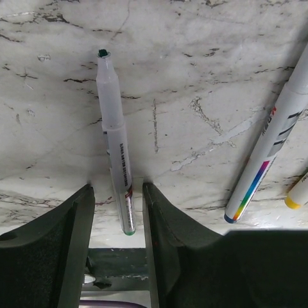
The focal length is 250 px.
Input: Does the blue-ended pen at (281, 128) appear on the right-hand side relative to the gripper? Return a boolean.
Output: true
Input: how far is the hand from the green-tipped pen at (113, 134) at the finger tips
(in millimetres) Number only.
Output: 51
